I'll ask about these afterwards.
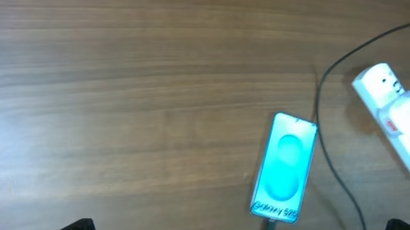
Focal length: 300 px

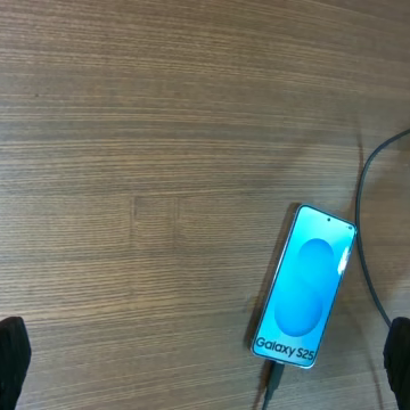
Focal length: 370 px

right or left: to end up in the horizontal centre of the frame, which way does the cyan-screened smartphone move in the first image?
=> left
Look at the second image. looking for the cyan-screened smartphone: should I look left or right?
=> right
